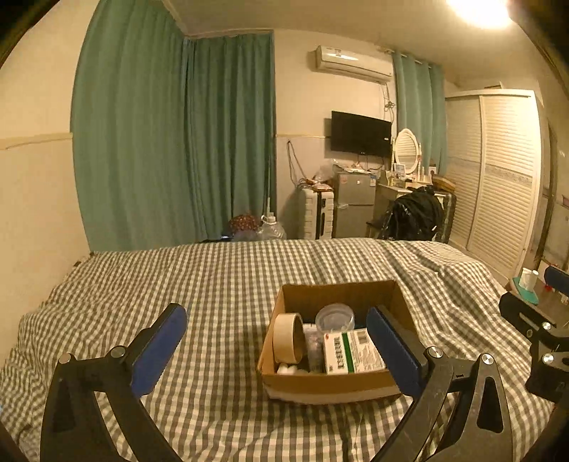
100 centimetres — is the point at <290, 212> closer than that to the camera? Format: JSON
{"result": false}
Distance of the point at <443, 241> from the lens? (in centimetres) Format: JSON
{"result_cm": 212}
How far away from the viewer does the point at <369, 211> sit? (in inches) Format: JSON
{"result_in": 78}
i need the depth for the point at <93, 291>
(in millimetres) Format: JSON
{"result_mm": 461}
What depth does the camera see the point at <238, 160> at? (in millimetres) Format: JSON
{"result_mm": 2163}
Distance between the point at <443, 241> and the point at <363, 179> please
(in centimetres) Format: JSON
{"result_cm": 138}
